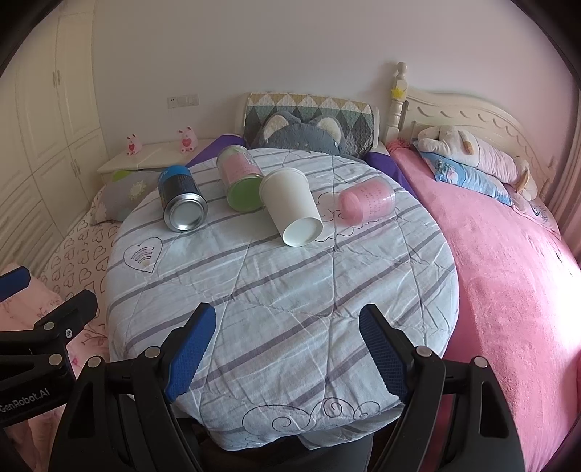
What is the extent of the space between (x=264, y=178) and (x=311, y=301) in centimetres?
17.9

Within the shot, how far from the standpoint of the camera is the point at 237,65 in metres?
0.95

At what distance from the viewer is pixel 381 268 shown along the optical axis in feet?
0.86

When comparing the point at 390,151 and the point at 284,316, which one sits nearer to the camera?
the point at 284,316

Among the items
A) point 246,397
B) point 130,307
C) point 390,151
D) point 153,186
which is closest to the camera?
point 246,397

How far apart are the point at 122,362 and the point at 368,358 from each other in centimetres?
19.3

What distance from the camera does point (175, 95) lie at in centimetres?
109.2

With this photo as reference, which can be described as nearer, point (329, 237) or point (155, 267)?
point (155, 267)

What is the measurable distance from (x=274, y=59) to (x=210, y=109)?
0.52 meters

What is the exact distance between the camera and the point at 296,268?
260 mm

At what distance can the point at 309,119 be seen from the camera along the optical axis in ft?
3.15

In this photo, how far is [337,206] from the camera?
0.35 metres

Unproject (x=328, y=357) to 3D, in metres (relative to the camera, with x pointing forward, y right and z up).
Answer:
(0.184, 0.038, -0.098)

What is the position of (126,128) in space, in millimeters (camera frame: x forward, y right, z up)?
(1251, -1268, 962)

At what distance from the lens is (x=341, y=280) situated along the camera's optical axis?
0.813 feet

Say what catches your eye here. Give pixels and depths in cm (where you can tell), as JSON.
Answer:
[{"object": "white paper cup", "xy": [290, 206], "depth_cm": 26.5}, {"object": "pink bed", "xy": [508, 272]}, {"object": "small pink cup", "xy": [367, 199], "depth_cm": 28.7}, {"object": "striped cloth", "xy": [275, 297], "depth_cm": 23.0}, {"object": "green lid", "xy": [246, 195], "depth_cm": 31.6}]

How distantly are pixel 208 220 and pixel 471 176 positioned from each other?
1.23 metres

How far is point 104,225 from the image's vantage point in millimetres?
949
